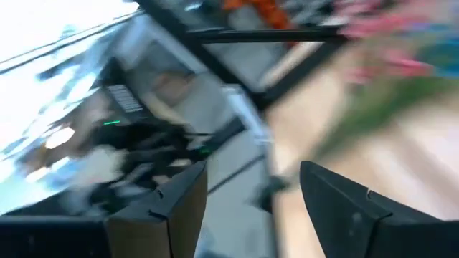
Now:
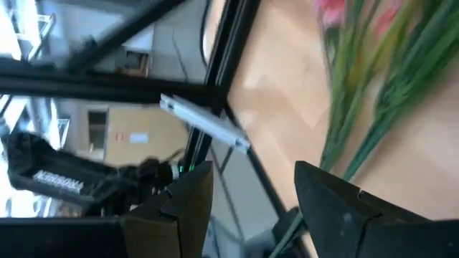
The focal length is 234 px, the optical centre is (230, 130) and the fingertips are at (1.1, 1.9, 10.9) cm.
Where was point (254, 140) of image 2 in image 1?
[278, 140]
